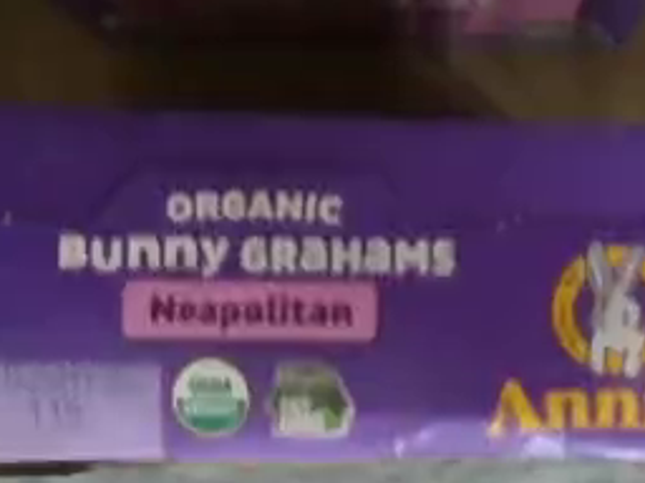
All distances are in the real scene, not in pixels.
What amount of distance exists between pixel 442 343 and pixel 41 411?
0.167ft

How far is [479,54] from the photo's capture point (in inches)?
15.02

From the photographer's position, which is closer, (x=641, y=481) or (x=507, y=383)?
(x=507, y=383)

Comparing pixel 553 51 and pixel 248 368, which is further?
pixel 553 51

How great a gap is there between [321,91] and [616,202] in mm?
201

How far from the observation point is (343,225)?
19.0 centimetres

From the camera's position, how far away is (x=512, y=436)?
0.606ft

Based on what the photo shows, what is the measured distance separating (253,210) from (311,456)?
0.105ft

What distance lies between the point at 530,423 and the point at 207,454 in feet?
0.132

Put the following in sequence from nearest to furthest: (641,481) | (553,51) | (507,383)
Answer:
(507,383) → (553,51) → (641,481)

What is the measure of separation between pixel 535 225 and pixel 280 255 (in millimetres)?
32

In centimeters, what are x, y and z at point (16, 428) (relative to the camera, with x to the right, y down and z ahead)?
(-3.8, 2.3, 19.2)

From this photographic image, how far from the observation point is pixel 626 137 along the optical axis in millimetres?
188

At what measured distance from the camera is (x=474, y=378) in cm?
18.6

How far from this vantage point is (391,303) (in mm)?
188

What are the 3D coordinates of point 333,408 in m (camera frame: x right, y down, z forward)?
(0.001, 0.021, 0.187)

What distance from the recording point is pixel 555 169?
0.618ft

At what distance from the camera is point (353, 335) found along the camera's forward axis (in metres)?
0.188

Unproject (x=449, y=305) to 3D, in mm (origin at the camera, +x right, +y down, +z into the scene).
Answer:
(16, 8, 187)

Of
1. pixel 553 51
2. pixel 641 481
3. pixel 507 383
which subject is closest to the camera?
pixel 507 383

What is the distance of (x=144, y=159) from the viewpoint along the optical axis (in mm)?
195

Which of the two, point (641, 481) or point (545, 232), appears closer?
point (545, 232)
